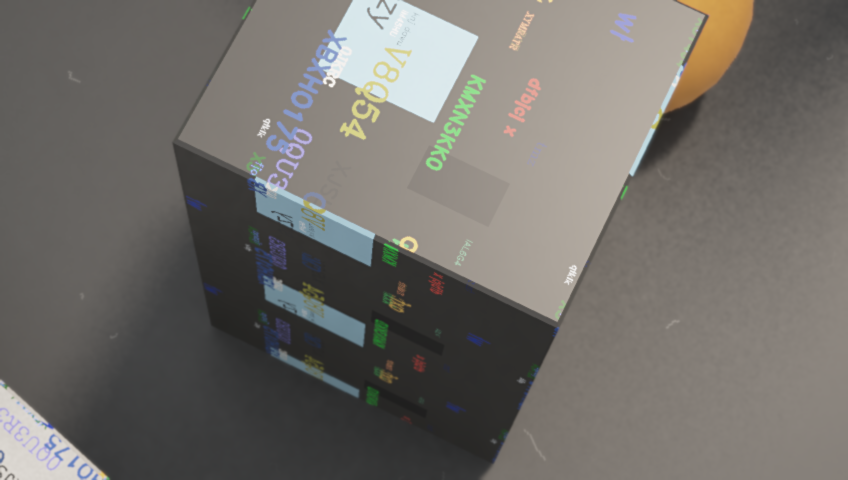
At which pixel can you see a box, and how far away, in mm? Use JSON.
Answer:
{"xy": [421, 187], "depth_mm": 332}

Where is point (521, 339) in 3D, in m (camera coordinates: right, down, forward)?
(0.018, 0.018, 0.343)

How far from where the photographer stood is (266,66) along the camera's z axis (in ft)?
1.106

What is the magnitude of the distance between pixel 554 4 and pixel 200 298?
149 mm

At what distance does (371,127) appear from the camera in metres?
0.335

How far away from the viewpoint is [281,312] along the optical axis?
0.409 metres

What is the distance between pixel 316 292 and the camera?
38.0 cm

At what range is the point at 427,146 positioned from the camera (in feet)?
1.097

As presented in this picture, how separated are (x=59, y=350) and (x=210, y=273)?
64mm

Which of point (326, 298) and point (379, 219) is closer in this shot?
point (379, 219)

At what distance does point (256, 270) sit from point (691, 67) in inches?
4.70

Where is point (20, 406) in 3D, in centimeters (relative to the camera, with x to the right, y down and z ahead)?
(-8.1, 3.3, 37.3)

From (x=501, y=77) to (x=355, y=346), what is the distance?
0.295ft

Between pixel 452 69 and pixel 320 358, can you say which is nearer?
pixel 452 69

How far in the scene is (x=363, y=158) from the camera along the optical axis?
333 mm

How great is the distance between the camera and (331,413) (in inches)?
17.73

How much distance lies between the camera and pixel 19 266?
0.457 metres

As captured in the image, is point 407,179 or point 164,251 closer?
point 407,179
